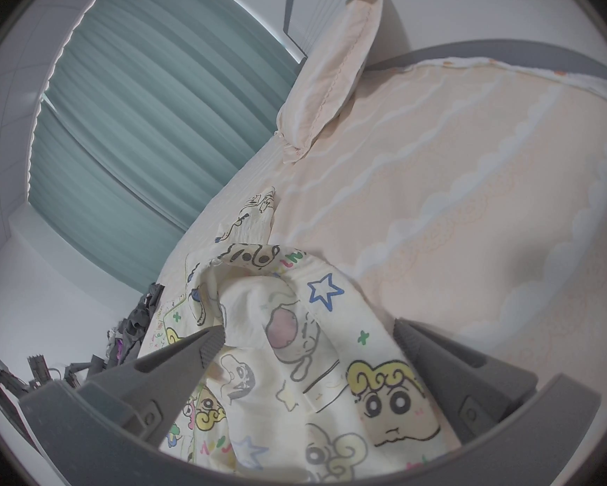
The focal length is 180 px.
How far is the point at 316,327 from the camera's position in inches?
4.15

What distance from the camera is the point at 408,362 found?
0.068m

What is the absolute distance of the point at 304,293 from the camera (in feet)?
0.396

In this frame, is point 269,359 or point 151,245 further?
point 151,245

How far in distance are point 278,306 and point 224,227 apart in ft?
0.768

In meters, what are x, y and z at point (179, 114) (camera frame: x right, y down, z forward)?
(-0.953, -0.974, 1.027)

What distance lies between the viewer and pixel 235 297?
0.389ft

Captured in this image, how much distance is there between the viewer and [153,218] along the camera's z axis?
1490 millimetres

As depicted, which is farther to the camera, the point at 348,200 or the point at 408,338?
the point at 348,200

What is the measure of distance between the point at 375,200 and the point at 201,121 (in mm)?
1560

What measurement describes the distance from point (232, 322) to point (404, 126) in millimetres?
253

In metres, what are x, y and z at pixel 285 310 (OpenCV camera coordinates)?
(-0.011, 0.043, 0.111)

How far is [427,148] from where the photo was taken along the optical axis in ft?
0.420

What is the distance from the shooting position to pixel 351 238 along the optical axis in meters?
0.134

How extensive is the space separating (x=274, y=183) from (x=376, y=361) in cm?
30.8

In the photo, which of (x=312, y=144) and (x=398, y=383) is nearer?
(x=398, y=383)

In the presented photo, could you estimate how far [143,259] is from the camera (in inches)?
70.08

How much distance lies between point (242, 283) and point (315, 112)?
1.143ft

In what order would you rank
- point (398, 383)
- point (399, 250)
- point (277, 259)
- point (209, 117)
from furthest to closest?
point (209, 117), point (277, 259), point (399, 250), point (398, 383)

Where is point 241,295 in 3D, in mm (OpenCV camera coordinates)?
(-42, 36, 119)

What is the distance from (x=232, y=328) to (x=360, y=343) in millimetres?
84

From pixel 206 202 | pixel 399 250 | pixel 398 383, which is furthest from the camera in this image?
pixel 206 202

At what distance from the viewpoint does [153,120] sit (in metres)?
0.981
